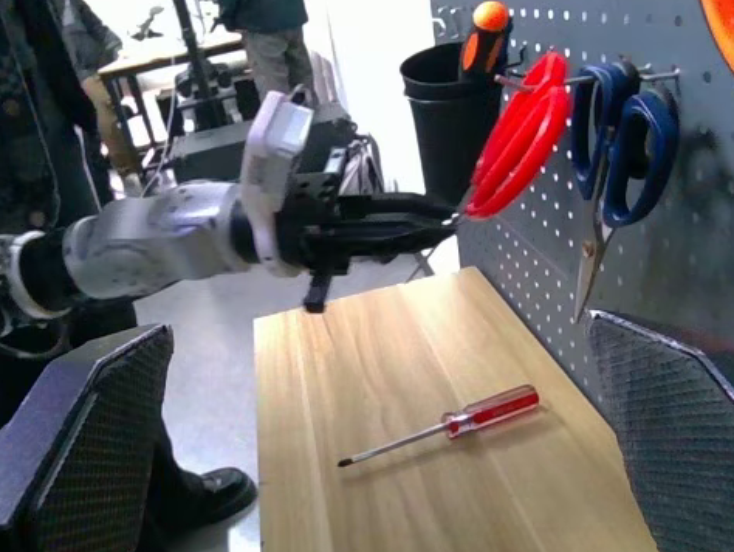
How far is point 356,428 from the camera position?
545 mm

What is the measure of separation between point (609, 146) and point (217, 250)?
0.796 feet

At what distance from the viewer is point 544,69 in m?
0.327

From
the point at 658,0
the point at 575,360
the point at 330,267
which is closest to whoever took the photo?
the point at 658,0

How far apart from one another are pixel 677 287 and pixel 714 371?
34.6 centimetres

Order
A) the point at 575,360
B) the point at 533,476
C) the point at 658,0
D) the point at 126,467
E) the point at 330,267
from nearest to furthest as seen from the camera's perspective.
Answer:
the point at 126,467, the point at 658,0, the point at 330,267, the point at 533,476, the point at 575,360

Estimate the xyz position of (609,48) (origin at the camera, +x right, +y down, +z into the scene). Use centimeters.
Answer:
(14.8, -13.9, 39.0)

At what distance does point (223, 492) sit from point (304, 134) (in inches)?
43.35

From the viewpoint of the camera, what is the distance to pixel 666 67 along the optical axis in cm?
33.8

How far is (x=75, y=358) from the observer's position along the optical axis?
0.259 ft

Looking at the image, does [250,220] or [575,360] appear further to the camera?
[575,360]

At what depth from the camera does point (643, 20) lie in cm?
34.9

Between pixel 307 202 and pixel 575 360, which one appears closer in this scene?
pixel 307 202

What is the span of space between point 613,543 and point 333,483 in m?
0.207

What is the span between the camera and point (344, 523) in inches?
17.73

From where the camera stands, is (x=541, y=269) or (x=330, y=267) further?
(x=541, y=269)

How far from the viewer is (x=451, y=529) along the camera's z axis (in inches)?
16.88

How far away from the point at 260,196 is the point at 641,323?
30.0 centimetres

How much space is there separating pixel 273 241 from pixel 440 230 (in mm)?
104

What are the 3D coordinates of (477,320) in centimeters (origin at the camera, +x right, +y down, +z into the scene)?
(11.8, 4.8, 67.0)

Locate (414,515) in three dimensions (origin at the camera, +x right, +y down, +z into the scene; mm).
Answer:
(34, 175, 446)

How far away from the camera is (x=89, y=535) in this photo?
6.6cm

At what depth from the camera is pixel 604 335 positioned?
10.0 centimetres
